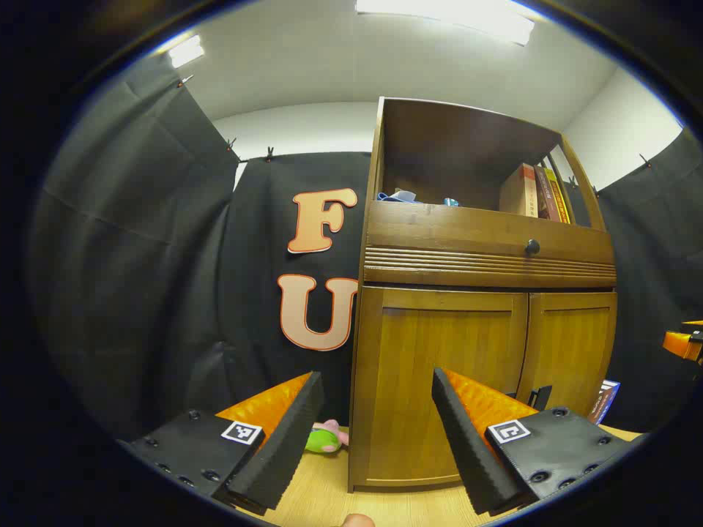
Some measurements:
How far back from the lens is point (376, 375)?
(A) 31 centimetres (B) 61 centimetres
A
Kindly provide the distance between point (530, 331) and point (272, 176).
(A) 118 centimetres (B) 172 centimetres
A
What depth does the camera see point (220, 332) at?
(A) 38 centimetres (B) 54 centimetres (C) 78 centimetres
C
How far do you reckon point (185, 266) is from point (376, 375)?
(A) 78 centimetres (B) 136 centimetres
A
What's the z-distance of point (441, 328) from the camera?
(A) 18 centimetres (B) 31 centimetres
B
please estimate depth for point (404, 214)
(A) 37 centimetres (B) 11 centimetres (C) 20 centimetres
A
In this picture, how far from the camera is point (530, 331)?
(A) 29 centimetres (B) 19 centimetres (C) 13 centimetres
A
Point (272, 176) or point (185, 266): which one is nearer the camera?
(A) point (272, 176) (B) point (185, 266)
B
